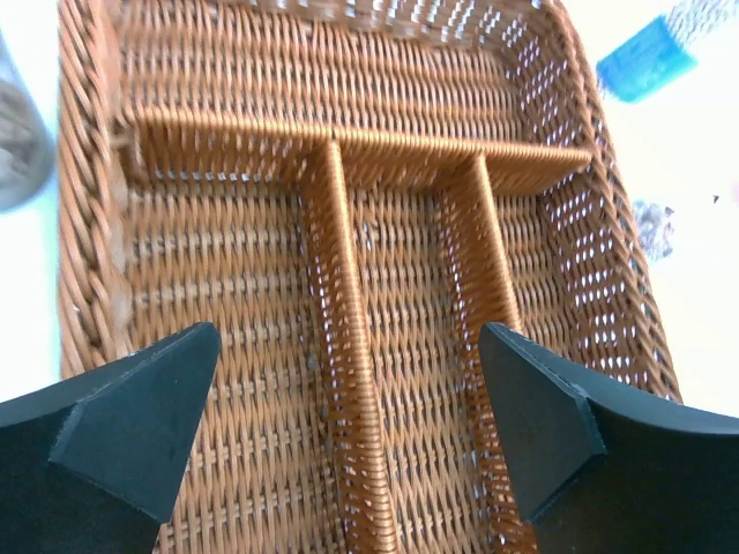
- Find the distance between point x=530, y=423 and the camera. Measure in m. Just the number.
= 0.106
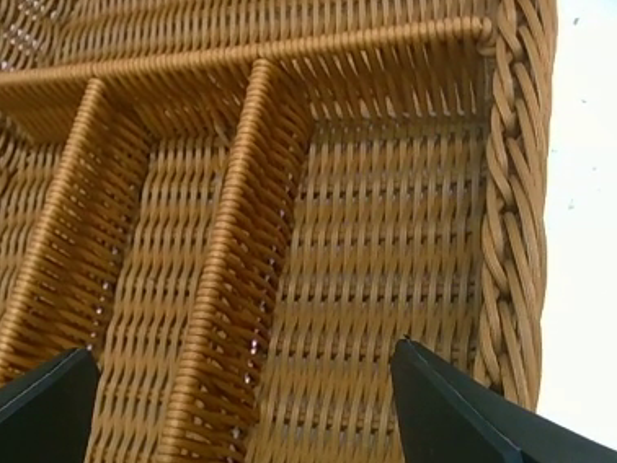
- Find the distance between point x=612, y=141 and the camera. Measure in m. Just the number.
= 0.256
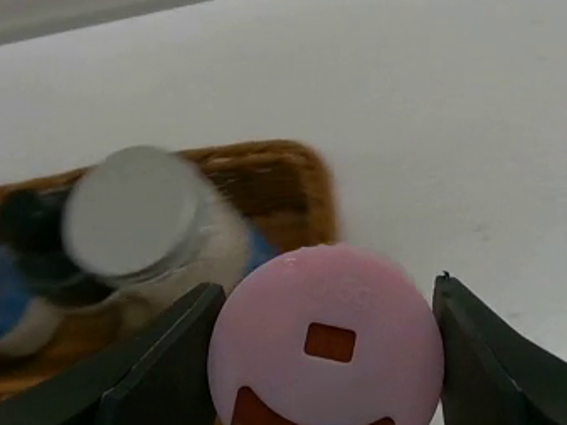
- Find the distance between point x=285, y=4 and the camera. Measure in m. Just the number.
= 0.526
